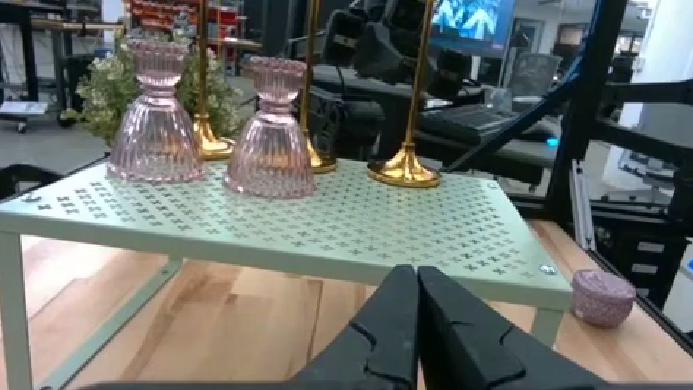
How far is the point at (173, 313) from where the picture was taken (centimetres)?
42.8
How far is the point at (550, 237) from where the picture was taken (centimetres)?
67.2
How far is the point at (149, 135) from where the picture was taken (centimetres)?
32.2
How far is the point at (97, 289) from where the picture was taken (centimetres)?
44.5
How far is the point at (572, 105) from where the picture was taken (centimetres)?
71.0
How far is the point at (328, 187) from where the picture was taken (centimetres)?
36.7
